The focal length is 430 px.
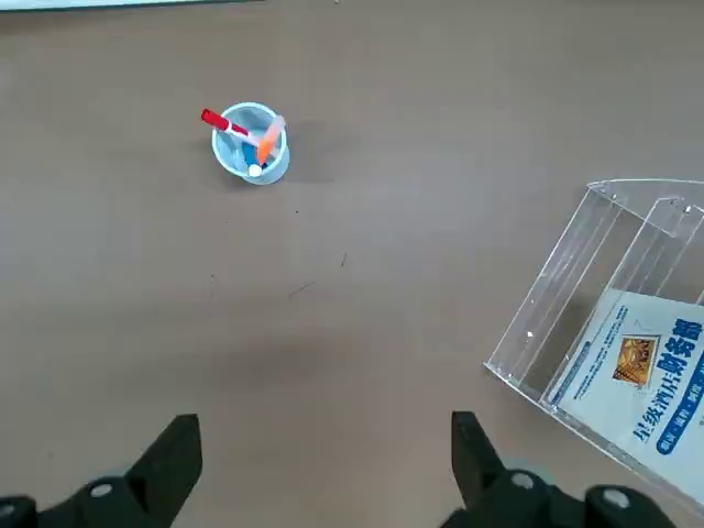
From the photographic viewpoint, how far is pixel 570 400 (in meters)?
0.53

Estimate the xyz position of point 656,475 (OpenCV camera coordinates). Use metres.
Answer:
(0.288, 0.200, 0.402)

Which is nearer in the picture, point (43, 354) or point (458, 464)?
point (458, 464)

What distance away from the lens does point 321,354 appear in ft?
2.08

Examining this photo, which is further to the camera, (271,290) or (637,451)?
(271,290)

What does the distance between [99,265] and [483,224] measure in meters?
0.57

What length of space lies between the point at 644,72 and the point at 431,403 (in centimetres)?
58.4

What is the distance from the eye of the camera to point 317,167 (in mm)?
619

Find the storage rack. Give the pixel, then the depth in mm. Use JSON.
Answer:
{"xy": [617, 319], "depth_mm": 520}

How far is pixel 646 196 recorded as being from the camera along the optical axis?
0.63m

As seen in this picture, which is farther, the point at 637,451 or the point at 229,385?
the point at 229,385

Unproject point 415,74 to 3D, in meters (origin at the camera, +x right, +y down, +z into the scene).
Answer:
(0.090, -0.279, 0.616)

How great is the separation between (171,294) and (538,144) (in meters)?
0.58

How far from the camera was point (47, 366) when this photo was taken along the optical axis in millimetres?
621

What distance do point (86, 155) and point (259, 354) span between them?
381 millimetres

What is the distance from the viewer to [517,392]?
62.8 cm

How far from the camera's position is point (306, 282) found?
626 millimetres

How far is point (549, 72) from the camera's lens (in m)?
0.62
